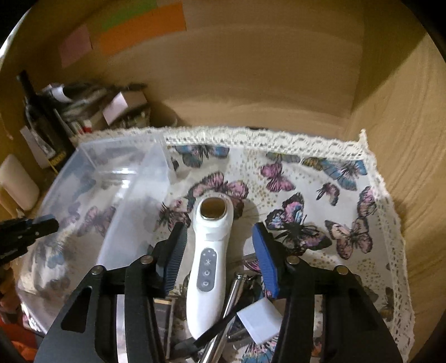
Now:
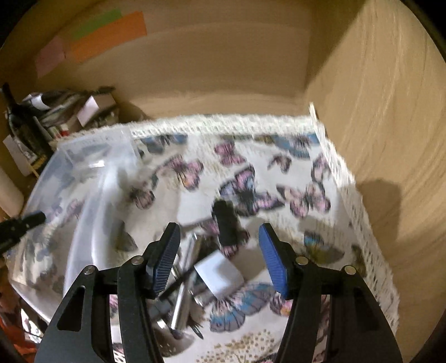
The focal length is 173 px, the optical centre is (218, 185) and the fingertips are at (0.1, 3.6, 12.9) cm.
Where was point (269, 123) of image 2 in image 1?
[317, 144]
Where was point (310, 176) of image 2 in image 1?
[356, 211]
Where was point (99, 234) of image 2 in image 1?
[122, 252]
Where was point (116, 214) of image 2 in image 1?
[144, 234]
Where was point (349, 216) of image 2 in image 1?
[388, 257]
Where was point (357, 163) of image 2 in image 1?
[405, 204]
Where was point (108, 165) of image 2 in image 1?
[135, 173]
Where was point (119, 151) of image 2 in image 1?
[149, 158]
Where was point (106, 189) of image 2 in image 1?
[131, 201]
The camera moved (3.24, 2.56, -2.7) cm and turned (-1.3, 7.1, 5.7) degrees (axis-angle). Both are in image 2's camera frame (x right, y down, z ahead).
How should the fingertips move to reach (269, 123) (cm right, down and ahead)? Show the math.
Same point in image 1: (317, 144)
Lens distortion: too large to triangulate
Depth ≈ 28.2 cm
Right of the camera ≈ 8.9 cm
Down from the camera ≈ -11.0 cm
From the fingertips = (right, down, depth) - fingertips = (8.9, -11.0, 28.2) - (0.1, 3.6, 12.9) = (8.8, -14.6, 15.3) cm
Would the fingertips close on that exact spot? no
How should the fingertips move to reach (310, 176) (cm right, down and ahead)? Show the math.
Same point in image 1: (356, 211)
Lens distortion: too large to triangulate
Depth ≈ 22.4 cm
Right of the camera ≈ 13.2 cm
Down from the camera ≈ -1.3 cm
From the fingertips = (right, down, depth) - fingertips = (13.2, -1.3, 22.4) - (0.1, 3.6, 12.9) = (13.1, -4.9, 9.5) cm
Would the fingertips close on that exact spot? no
